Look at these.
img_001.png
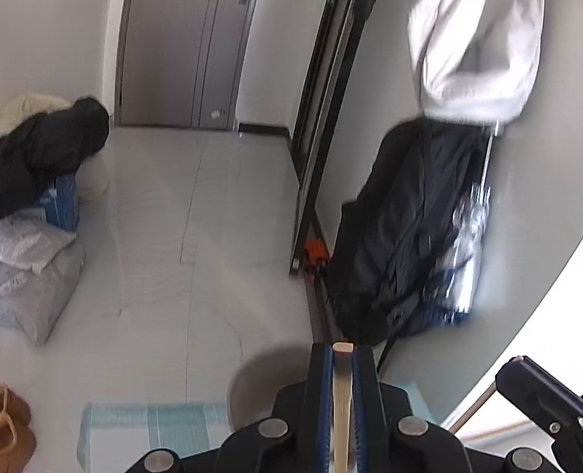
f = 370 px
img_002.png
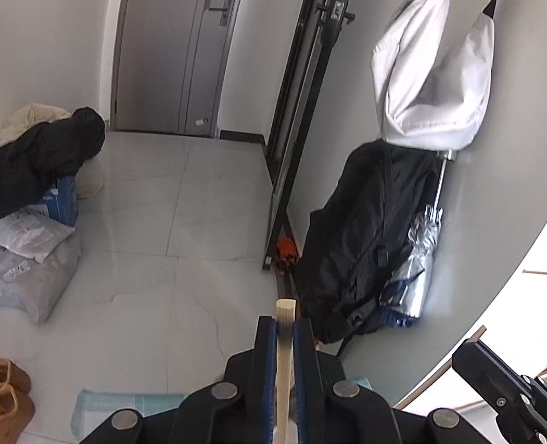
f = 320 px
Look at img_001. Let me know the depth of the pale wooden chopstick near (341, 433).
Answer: About 11.0 cm
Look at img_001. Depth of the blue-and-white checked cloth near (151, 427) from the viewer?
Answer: About 36.4 cm
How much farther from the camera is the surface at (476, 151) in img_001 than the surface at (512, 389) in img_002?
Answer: 39.1 cm
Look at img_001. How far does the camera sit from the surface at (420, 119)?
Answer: About 55.5 cm
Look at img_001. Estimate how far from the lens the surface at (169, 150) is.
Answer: About 203.4 cm
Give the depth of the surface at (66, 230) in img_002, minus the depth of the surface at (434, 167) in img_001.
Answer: 53.9 cm
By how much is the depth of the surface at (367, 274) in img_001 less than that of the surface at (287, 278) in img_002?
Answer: 62.4 cm
